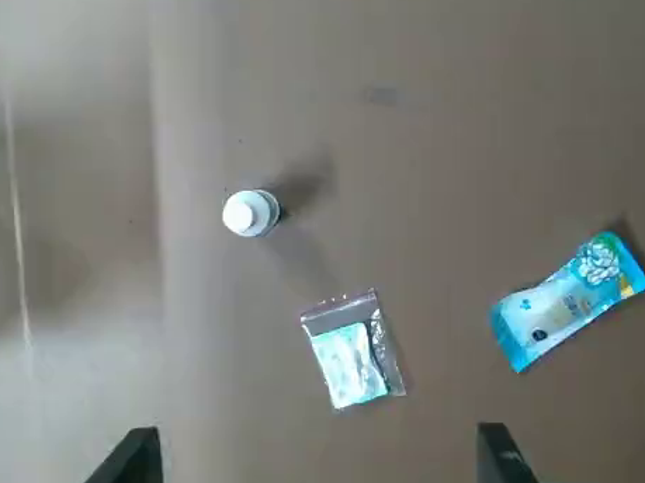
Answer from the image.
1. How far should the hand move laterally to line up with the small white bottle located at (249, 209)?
9.1 centimetres left
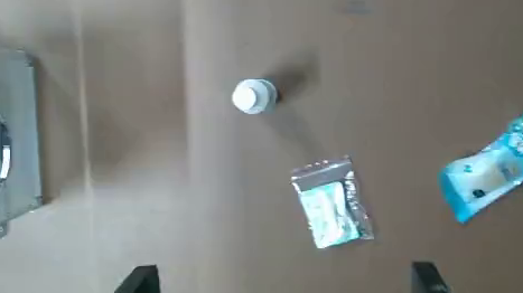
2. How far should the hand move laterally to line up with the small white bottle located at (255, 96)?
6.5 centimetres left
